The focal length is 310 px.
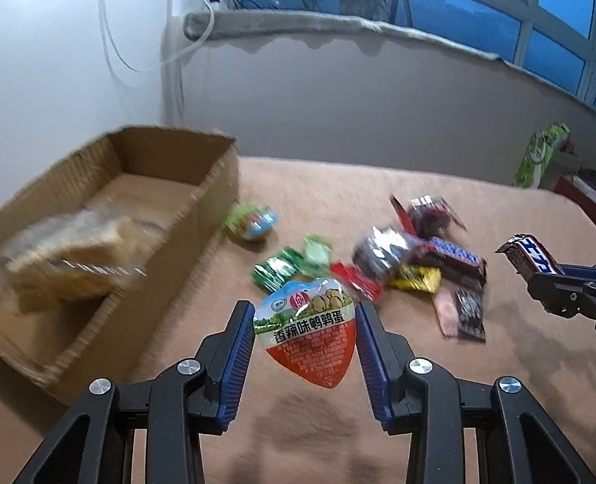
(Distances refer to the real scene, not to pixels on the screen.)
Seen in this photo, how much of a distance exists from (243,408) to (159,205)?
21.0cm

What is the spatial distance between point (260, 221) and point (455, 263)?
0.557 ft

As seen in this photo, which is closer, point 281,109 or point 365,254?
point 365,254

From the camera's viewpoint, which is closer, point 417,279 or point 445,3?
point 417,279

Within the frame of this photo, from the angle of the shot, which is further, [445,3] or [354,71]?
[445,3]

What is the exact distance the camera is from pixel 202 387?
7.5cm

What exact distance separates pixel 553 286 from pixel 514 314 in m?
0.08

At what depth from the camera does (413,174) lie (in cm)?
38.2

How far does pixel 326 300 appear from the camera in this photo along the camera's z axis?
0.400 feet

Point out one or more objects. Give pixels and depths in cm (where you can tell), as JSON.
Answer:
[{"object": "yellow packet", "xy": [416, 280], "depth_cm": 23.1}, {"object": "cardboard box", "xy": [77, 277], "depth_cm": 12.6}, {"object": "tan tablecloth", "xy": [576, 405]}, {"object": "dark wrapped cake", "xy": [427, 212], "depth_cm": 26.7}, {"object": "green pack", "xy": [542, 153], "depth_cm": 71.4}, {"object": "black sachet", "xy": [469, 320], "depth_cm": 20.3}]

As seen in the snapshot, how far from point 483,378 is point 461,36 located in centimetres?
165.9

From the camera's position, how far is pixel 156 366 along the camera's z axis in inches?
6.55

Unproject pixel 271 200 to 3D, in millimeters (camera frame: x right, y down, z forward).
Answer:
(-27, -42, 310)

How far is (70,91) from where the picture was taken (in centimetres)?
29.9

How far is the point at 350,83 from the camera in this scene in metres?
0.68

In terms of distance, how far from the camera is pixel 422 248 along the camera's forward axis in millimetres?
242

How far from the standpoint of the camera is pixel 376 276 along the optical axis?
0.714 feet

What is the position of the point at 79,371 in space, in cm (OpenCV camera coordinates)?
(-10.0, 6.0, 10.5)
